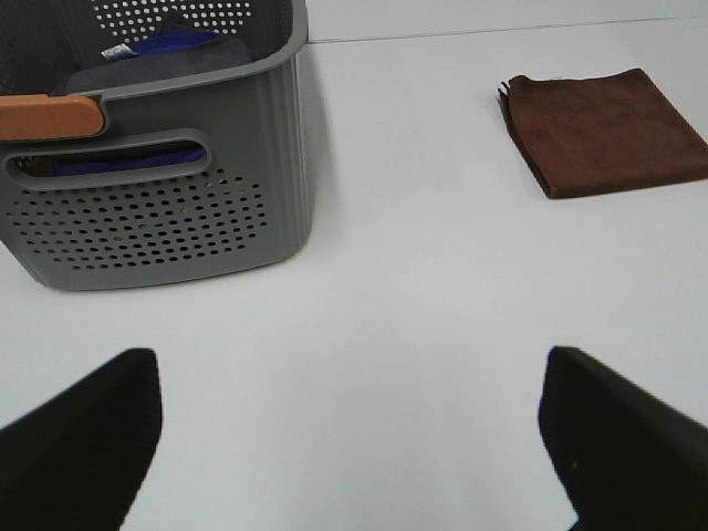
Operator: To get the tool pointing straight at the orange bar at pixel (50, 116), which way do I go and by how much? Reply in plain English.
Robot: 0.153 m left and 0.032 m up should do it.
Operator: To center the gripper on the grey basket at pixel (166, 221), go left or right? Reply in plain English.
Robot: Left.
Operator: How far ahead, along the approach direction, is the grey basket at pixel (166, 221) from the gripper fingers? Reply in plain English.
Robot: It's 0.252 m.
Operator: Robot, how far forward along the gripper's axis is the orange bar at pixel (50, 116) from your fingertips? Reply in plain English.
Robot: Roughly 0.190 m.
